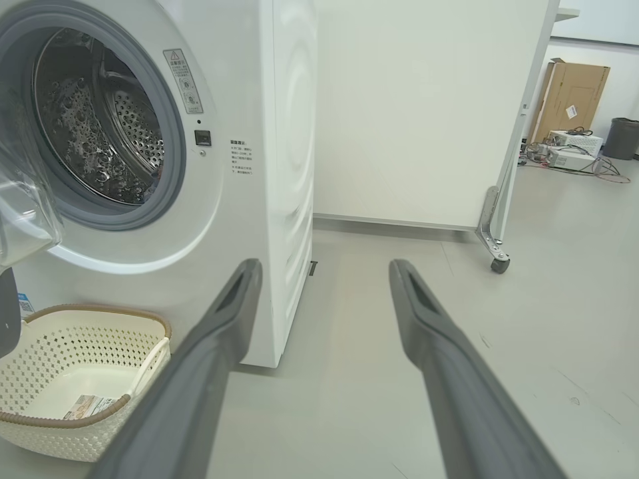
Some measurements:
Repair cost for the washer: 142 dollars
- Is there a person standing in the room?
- No, nobody is visible.
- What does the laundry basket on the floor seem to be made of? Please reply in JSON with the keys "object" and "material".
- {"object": "laundry basket", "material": "plastic"}
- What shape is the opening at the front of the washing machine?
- The opening is round.
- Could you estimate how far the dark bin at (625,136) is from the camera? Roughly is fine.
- 120 in
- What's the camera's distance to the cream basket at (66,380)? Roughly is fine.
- 24 in
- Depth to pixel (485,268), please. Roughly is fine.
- 43 in
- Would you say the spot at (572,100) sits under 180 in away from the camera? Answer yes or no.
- Yes
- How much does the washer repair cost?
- 142 dollars
